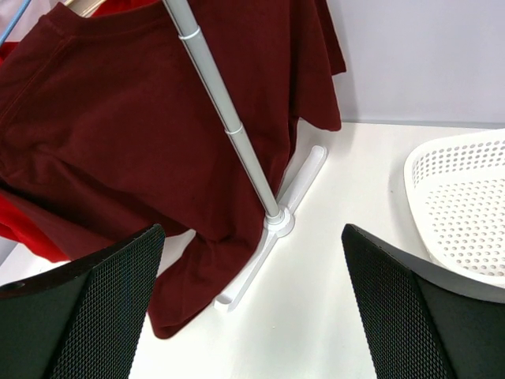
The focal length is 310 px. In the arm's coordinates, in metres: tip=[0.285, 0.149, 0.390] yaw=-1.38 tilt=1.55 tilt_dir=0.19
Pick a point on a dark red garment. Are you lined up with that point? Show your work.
Dark red garment: pixel (116, 148)
Spot straight below the gripper: (328, 358)
Offset right in the image ≈ -0.173 m
Offset up in the image ≈ 0.163 m
Image right, in the arm's axes = (cos(yaw), sin(yaw)) = (cos(-1.38), sin(-1.38)) = (0.190, -0.982)
Image up, in the arm's axes = (-sin(yaw), cos(yaw)) = (0.982, 0.190)
Move = offset right × image right + offset up × image up = -0.173 × (0.190, -0.982) + 0.163 × (0.982, 0.190) = (0.127, 0.201) m
Goal = tip + move = (0.285, 0.149) + (0.127, 0.201) = (0.412, 0.350) m
Length of the move = √(0.127² + 0.201²) = 0.238 m
Lined up (within 0.02 m)? 0.238 ≥ 0.02, so no
